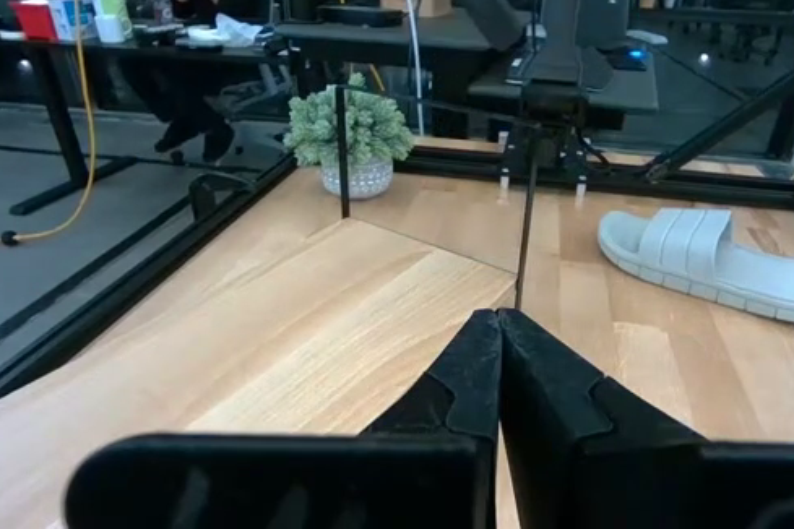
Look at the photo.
How far does the camera sit from the broad strap (centimeters)?
51.7 centimetres

How wide must the gripper open to fit around the broad strap (centimeters)?
6.7 centimetres

